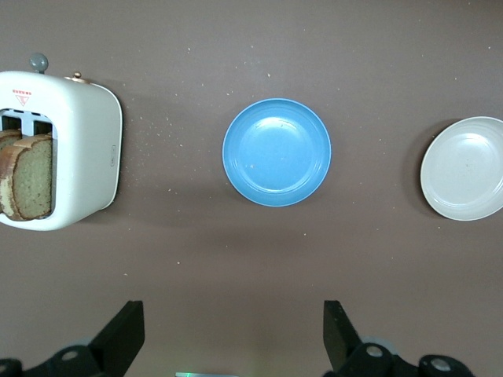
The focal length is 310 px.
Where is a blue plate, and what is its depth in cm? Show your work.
Location: (277, 152)
Endpoints: (222, 152), (330, 152)
Apparent size = 330 − 222 = 108 px
Real size ≈ 19.8 cm
Depth = focal length × real size ÷ apparent size = 310 × 19.8 ÷ 108 = 56.8 cm
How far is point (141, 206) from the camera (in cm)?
60.1
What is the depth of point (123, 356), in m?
0.128
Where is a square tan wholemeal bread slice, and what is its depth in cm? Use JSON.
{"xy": [9, 137], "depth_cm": 39.8}
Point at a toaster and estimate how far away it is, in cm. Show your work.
Location: (74, 109)
Endpoints: (61, 77), (61, 227)
Apparent size = 227 − 77 = 150 px
Real size ≈ 21.4 cm
Depth = focal length × real size ÷ apparent size = 310 × 21.4 ÷ 150 = 44.2 cm
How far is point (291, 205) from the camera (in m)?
0.605
